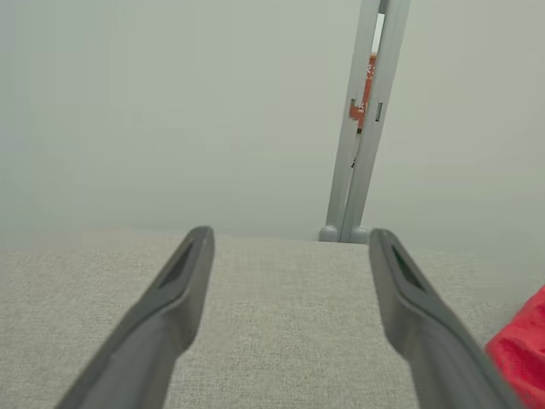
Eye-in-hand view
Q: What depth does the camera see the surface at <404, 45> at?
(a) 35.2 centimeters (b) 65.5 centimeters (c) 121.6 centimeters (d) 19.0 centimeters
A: b
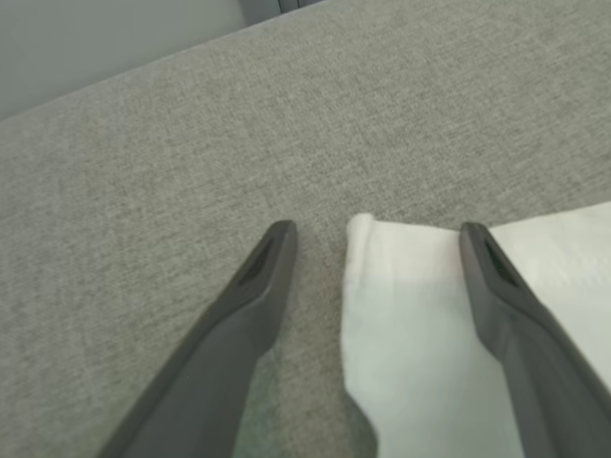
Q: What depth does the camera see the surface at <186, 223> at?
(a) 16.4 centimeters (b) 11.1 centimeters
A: b
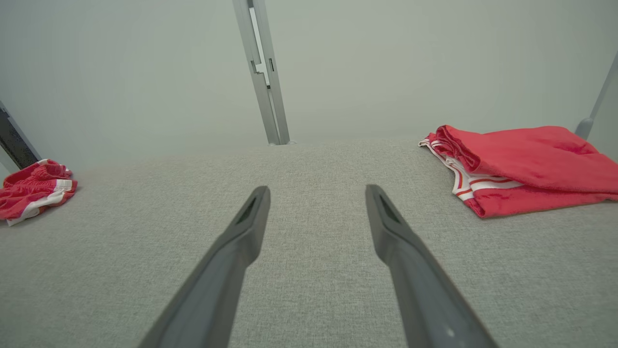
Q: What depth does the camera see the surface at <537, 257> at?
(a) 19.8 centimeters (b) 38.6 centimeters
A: a
